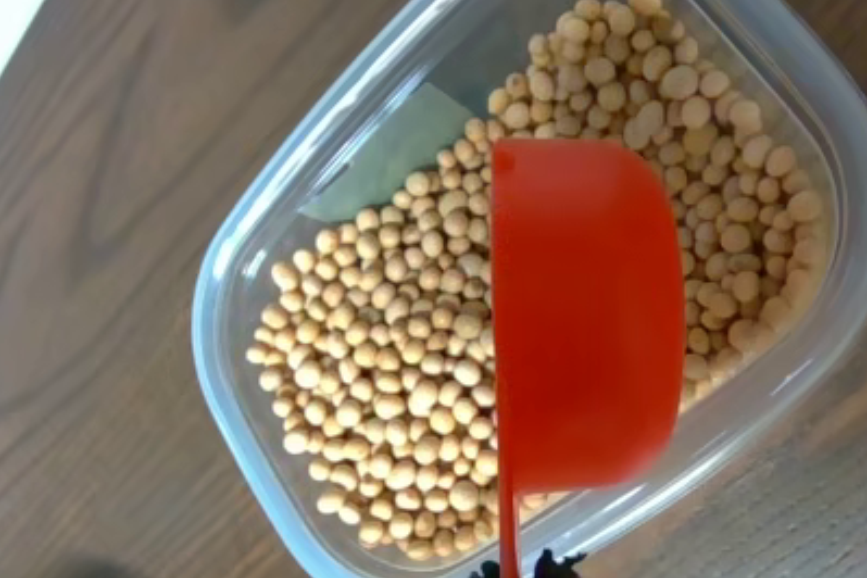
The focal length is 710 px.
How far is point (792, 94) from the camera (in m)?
0.127
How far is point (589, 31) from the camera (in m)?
0.162
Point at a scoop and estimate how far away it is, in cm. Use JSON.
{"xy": [587, 268], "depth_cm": 10.1}
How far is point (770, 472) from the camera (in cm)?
19.8
